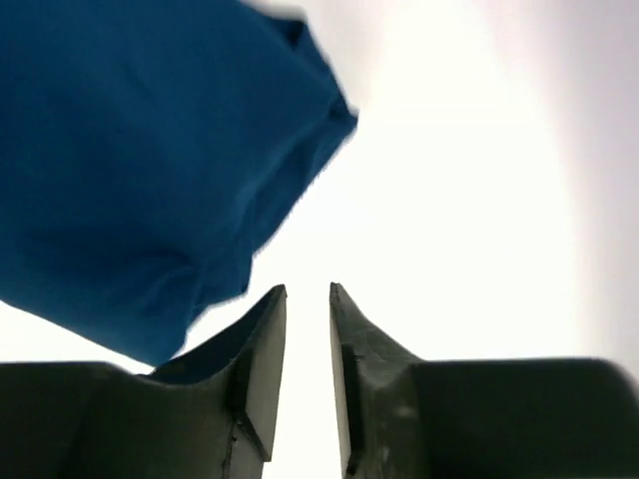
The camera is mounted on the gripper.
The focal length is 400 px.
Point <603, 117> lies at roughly 31.0cm from the camera.
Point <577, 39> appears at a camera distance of 28.6cm.
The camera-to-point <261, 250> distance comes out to 24.9cm.
